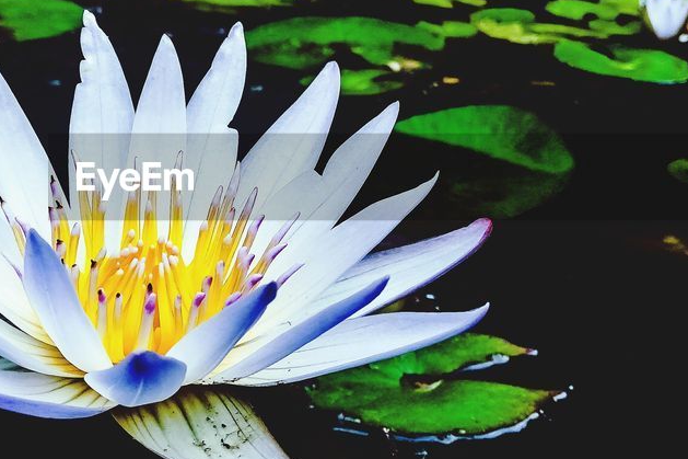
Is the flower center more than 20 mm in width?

yes

